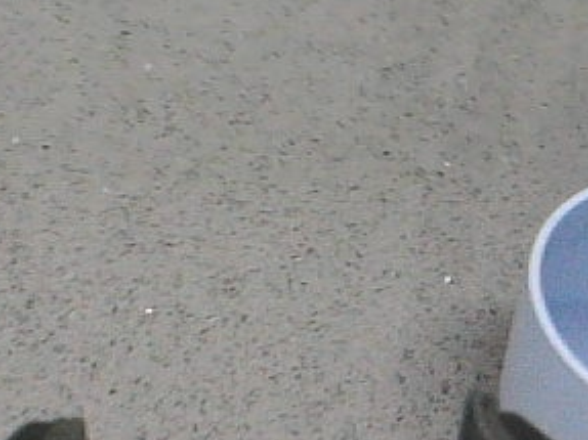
How far is the spot at (468, 285) to the spot at (123, 11), in m?
Best guess: 0.215 metres.
Now find how far the spot at (367, 115) is from the spot at (466, 316). [m]
Roughly 0.109 metres.
Which is nearer to us in this shot, the spot at (23, 56) or the spot at (466, 316)?
Should be the spot at (466, 316).
I need to know which is nearer the camera, the spot at (367, 115) or the spot at (468, 285).
That's the spot at (468, 285).
Checking: how far is the spot at (363, 207) from the spot at (95, 117), in m?
I'd say 0.123 metres.
camera to the spot at (363, 207) distance pls
[m]
The depth is 0.403 metres.
